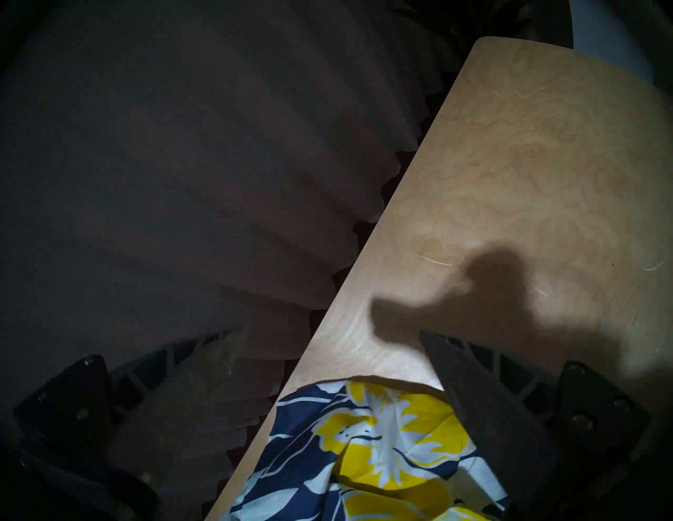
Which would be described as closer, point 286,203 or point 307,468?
point 307,468

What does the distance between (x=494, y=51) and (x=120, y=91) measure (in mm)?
656

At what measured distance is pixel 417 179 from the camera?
29.2 cm

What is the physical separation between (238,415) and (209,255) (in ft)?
2.483

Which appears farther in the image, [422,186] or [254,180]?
[254,180]

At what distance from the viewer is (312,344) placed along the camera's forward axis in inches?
11.66

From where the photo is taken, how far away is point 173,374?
0.067 m

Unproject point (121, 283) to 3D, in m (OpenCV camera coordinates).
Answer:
(-0.521, 0.060, 0.569)

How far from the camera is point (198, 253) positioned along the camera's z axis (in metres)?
0.682

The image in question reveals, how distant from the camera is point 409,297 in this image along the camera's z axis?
256 mm

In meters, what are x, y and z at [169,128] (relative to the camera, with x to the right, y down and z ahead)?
(-0.357, -0.286, 0.506)

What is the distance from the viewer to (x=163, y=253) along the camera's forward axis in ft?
2.029

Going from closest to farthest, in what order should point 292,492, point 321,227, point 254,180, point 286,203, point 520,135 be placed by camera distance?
point 292,492 → point 520,135 → point 254,180 → point 286,203 → point 321,227

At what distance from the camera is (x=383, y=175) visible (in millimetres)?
1078

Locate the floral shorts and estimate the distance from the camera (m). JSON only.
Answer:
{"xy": [364, 436], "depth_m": 0.225}

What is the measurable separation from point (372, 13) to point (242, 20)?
1.582 feet

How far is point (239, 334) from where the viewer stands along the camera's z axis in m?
0.101

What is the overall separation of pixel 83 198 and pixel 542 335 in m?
0.770
